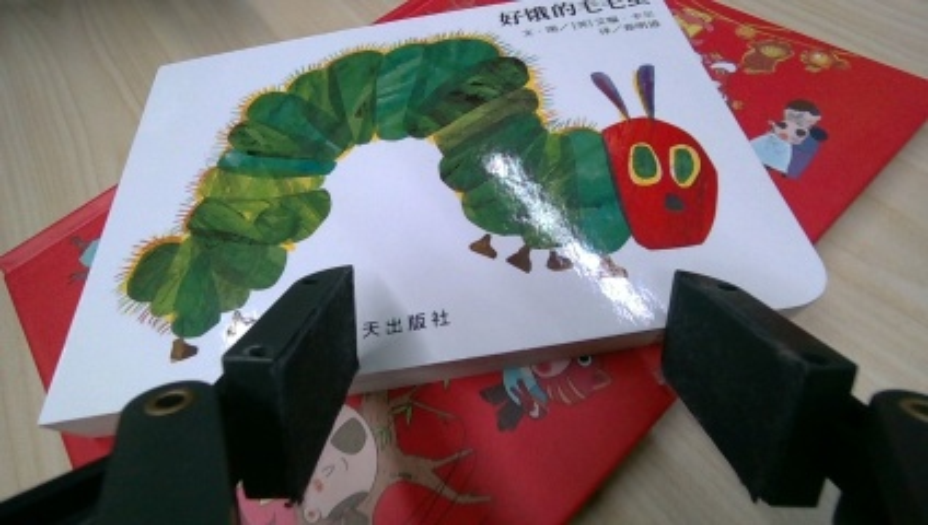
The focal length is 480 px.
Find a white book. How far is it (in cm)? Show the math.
Pixel: (438, 187)
Opposite edges: (96, 255), (748, 144)
Span in pixels = √((748 - 96)² + (255 - 144)²) = 661 px
Actual span ≈ 16.9 cm
Distance = focal length · actual span / span in pixels = 480 · 16.9 / 661 = 12.3 cm
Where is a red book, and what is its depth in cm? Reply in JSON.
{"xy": [876, 108], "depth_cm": 13.7}
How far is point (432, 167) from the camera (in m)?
0.13
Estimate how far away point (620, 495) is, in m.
0.10
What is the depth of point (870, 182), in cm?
12.6
